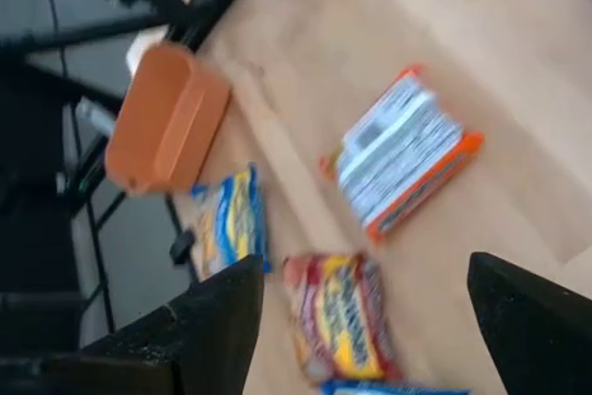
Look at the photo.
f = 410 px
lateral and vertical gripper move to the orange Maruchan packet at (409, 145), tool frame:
Right 7 cm / down 3 cm.
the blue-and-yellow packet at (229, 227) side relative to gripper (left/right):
Left.
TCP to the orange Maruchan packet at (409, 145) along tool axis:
27 cm.
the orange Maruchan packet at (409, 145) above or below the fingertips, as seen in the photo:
Above.
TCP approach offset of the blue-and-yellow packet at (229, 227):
36 cm.
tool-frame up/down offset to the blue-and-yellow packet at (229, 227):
Down 15 cm.
